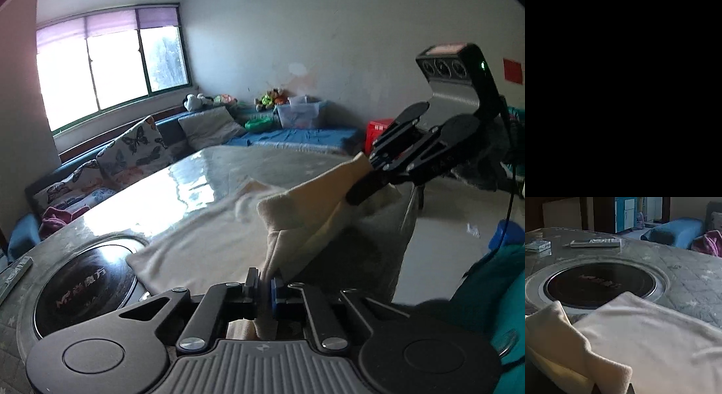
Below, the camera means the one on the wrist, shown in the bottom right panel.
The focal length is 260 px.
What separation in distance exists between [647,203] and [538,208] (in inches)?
76.40

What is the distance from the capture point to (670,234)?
1.473 m

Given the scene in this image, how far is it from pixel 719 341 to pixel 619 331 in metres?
0.148

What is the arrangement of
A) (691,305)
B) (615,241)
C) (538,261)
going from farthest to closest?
(615,241) > (538,261) > (691,305)

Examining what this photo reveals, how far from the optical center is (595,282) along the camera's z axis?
1.807 ft

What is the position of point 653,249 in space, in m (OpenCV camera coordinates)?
(0.089, -0.139, 0.756)

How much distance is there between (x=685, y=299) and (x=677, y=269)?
0.158 m

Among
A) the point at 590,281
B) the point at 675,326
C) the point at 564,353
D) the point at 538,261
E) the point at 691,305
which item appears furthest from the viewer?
the point at 538,261

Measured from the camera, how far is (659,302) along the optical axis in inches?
18.41

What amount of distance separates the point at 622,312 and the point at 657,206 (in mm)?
3981

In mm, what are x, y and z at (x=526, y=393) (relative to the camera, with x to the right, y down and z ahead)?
(-113, 112, 265)

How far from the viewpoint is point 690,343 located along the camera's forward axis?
351 mm

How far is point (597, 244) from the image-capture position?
0.778 metres

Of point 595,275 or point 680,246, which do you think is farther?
point 680,246

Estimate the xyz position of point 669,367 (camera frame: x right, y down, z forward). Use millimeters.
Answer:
(57, 88, 305)

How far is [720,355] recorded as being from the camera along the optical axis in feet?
1.062

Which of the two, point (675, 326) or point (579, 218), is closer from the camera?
point (675, 326)

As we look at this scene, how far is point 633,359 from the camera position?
0.318 m

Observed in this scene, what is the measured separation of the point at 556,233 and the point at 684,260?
0.529 m

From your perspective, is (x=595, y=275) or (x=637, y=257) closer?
(x=595, y=275)

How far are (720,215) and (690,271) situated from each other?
1.457m

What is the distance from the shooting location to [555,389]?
0.274 metres

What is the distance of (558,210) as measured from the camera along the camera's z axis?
266.2cm
